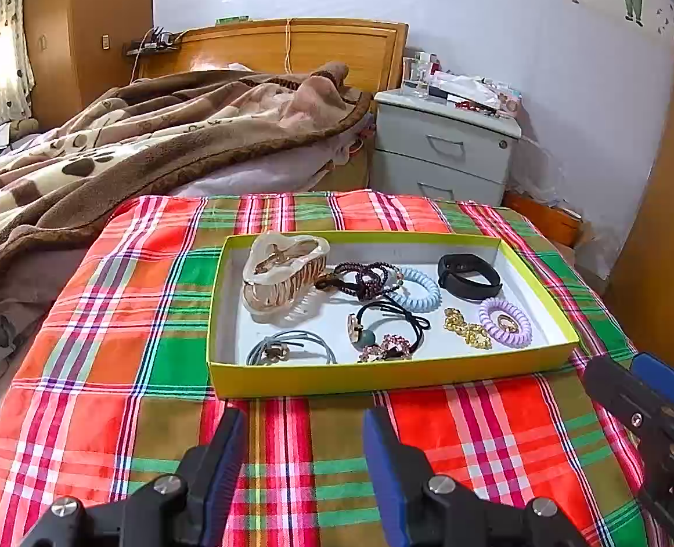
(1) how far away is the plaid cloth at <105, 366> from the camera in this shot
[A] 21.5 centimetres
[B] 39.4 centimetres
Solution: [A]
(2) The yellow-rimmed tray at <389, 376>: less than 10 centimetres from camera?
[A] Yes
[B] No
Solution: [B]
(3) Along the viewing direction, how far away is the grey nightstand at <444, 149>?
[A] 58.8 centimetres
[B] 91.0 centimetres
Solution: [B]
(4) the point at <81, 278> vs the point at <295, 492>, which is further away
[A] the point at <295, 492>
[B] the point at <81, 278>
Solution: [B]
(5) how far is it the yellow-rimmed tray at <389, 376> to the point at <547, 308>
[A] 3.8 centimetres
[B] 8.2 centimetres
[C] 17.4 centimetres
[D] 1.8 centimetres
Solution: [C]
